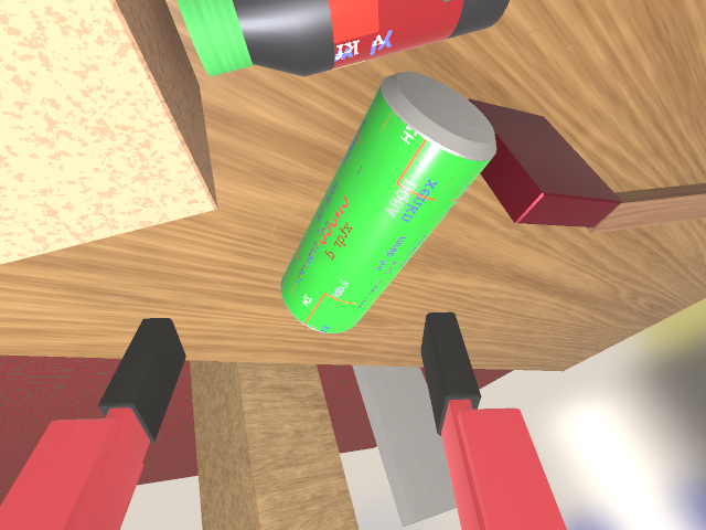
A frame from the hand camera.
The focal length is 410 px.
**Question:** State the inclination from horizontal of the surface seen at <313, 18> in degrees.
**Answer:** 5

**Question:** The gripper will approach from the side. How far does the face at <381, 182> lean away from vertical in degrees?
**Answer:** 38

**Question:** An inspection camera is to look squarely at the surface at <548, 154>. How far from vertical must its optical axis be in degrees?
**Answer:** 90

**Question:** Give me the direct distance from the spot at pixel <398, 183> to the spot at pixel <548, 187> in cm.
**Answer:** 6.1

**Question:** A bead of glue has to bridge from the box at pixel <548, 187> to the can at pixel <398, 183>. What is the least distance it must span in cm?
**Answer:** 0.5

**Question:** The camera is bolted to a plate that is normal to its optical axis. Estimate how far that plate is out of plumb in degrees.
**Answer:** 33

